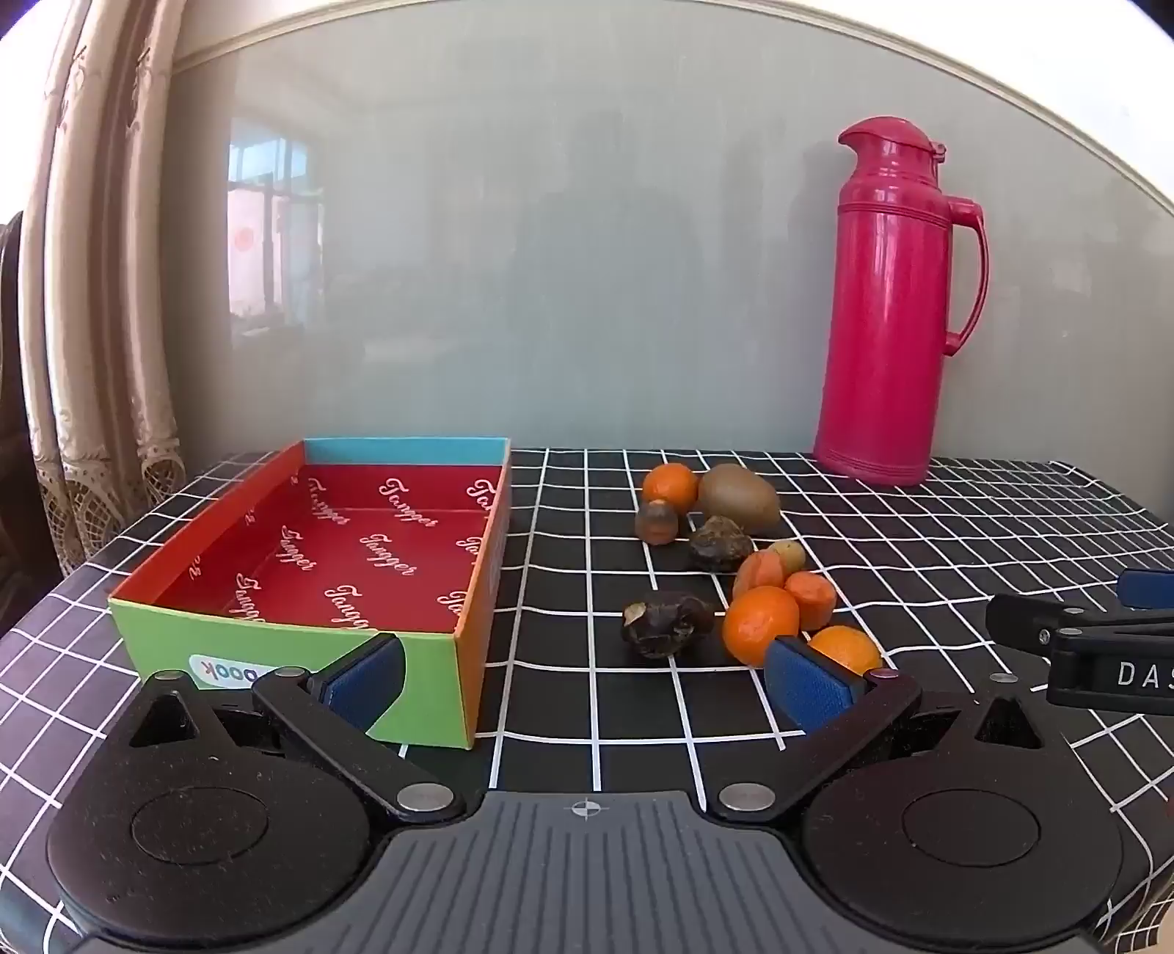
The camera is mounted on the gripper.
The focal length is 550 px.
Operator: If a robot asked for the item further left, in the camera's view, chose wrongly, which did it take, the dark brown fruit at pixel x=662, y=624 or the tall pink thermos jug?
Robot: the tall pink thermos jug
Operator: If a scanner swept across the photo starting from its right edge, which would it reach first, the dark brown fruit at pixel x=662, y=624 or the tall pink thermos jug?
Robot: the tall pink thermos jug
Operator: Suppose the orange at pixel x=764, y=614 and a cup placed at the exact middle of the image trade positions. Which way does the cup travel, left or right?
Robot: right
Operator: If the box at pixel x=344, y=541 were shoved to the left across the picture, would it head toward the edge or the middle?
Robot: the edge
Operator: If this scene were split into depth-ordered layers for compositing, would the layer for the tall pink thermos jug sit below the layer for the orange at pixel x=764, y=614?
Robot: yes
